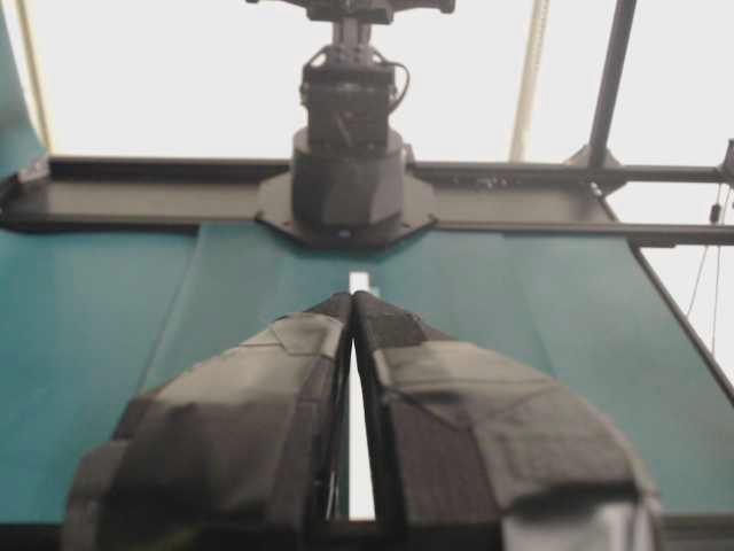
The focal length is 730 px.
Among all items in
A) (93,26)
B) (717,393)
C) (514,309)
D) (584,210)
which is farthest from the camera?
(93,26)

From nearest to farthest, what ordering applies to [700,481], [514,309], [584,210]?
[700,481] < [514,309] < [584,210]

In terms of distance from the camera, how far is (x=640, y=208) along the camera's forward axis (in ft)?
3.172

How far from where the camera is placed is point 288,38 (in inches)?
56.92

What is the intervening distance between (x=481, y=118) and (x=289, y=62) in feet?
1.432

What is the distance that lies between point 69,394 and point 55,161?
0.480 meters

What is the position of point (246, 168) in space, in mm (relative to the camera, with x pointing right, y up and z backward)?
(-135, 129, -914)

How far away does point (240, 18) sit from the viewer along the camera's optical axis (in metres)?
1.427

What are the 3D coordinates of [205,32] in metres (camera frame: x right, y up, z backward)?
(-0.293, 0.471, -1.443)

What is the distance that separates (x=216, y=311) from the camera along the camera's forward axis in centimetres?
61.7

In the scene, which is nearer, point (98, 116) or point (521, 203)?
point (521, 203)

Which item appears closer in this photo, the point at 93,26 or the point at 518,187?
the point at 518,187

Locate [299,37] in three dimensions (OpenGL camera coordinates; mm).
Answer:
(-107, 462, -1443)

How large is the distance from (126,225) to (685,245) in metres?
0.597

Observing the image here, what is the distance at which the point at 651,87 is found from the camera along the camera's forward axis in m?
1.483

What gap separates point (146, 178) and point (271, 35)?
0.644 meters

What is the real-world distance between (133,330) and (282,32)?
38.72 inches

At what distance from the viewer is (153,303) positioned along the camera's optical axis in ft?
2.112

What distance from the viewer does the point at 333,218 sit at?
71.0cm

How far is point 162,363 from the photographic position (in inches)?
21.65

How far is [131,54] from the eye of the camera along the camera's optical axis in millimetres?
1477

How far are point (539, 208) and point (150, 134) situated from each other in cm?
99.6

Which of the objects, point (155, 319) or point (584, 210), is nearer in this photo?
point (155, 319)
